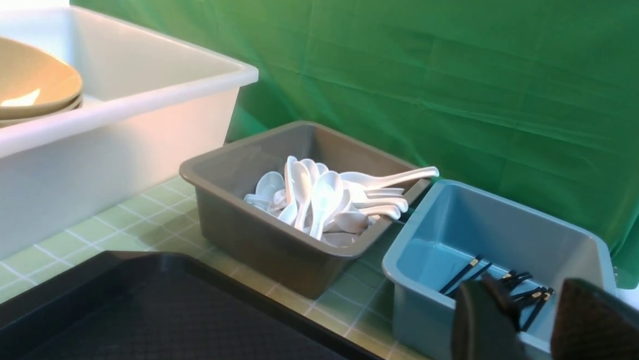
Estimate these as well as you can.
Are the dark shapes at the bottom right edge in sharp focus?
No, they look blurry.
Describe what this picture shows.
Several plastic bins sit in front of a green cloth backdrop, including a brown one full of white spoons, a blue one with some black items and a white one holding tan dishes.
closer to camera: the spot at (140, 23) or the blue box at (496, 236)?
the blue box at (496, 236)
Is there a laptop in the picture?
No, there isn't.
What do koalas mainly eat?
Eucalyptus leaves
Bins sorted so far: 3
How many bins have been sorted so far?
3 bins
